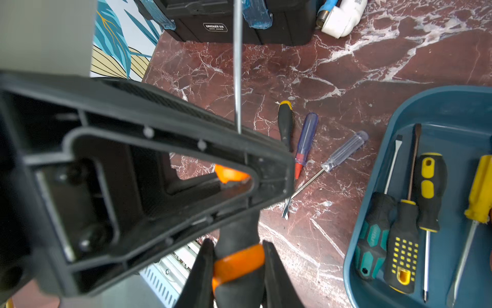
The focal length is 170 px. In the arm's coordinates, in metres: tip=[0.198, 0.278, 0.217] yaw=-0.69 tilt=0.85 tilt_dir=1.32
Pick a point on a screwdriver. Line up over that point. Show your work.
Screwdriver: pixel (236, 260)
Spot straight below the gripper: (299, 221)
Gap right in the picture ≈ 0.008 m, after correcting for the viewing angle (in raw pixels, the point is left of the landing spot)
Gap up in the picture ≈ 0.000 m
Picture right, in the arm's axes = (cos(yaw), sin(yaw)) = (cos(-0.69), sin(-0.69)) = (0.771, -0.637)
Picture up, in the arm's axes = (-sin(yaw), cos(yaw)) = (0.637, 0.771)
Move = gap right × picture right + gap up × picture up = 0.008 × (0.771, -0.637) + 0.000 × (0.637, 0.771) = (0.006, -0.005) m
New position = tip + move = (0.198, 0.278) + (0.006, -0.005) = (0.204, 0.273) m
Length of the move = √(0.006² + (-0.005)²) = 0.008 m
Lined up already (within 0.02 m)? 0.008 < 0.02, so yes
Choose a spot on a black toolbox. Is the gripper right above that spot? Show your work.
Black toolbox: pixel (279, 27)
Spot straight below the gripper: (299, 221)
Gap right in the picture ≈ 0.003 m
Gap up in the picture ≈ 0.294 m
Picture right, in the arm's axes = (cos(yaw), sin(yaw)) = (cos(-0.69), sin(-0.69)) = (0.771, -0.637)
Picture up, in the arm's axes = (-sin(yaw), cos(yaw)) = (0.637, 0.771)
Move = gap right × picture right + gap up × picture up = 0.003 × (0.771, -0.637) + 0.294 × (0.637, 0.771) = (0.190, 0.225) m
New position = tip + move = (0.198, 0.278) + (0.190, 0.225) = (0.388, 0.503) m
Length of the move = √(0.190² + 0.225²) = 0.294 m
Lined up (within 0.02 m)? 0.294 ≥ 0.02, so no
